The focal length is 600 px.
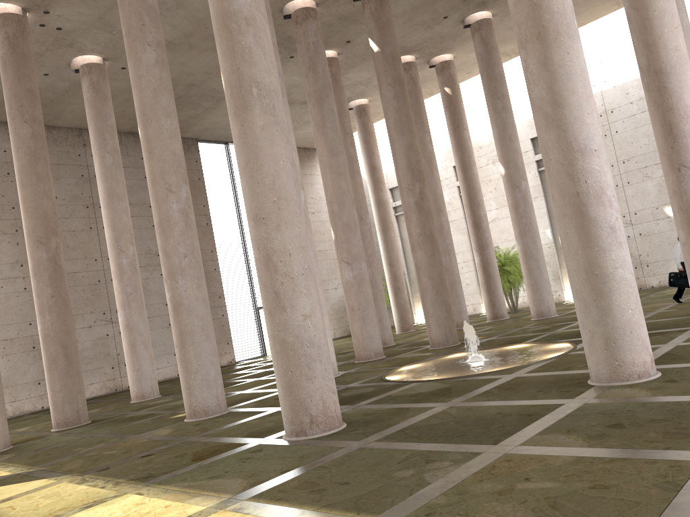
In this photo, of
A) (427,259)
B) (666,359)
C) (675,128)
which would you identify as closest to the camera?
(666,359)

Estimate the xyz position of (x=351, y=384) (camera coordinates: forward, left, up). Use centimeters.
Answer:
(1237, -13, -260)

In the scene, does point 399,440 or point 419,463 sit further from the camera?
point 399,440

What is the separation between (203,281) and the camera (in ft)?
38.9

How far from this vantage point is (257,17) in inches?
329

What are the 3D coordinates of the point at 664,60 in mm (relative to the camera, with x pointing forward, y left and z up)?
(10380, -5542, 3435)

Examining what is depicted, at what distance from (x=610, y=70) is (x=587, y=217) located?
63.5 feet

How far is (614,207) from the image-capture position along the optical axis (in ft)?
25.2

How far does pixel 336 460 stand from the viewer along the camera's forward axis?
6385 mm

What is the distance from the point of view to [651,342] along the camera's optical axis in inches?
405

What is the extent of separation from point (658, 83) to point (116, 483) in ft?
34.8

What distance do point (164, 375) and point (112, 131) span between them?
10.6 m

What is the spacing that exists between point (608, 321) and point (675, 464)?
3.32 metres

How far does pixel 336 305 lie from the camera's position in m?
32.0

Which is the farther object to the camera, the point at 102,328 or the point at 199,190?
the point at 199,190

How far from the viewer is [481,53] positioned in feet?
66.6

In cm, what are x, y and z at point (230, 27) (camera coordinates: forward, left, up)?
(825, 158, 320)

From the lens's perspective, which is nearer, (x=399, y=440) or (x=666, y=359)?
(x=399, y=440)

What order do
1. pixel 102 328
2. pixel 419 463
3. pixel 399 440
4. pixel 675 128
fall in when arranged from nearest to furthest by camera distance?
1. pixel 419 463
2. pixel 399 440
3. pixel 675 128
4. pixel 102 328

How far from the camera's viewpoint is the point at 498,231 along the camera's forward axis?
91.6ft

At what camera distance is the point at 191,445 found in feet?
29.2

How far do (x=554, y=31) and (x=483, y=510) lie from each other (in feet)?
20.3

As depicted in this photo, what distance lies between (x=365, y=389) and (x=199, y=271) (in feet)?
13.0
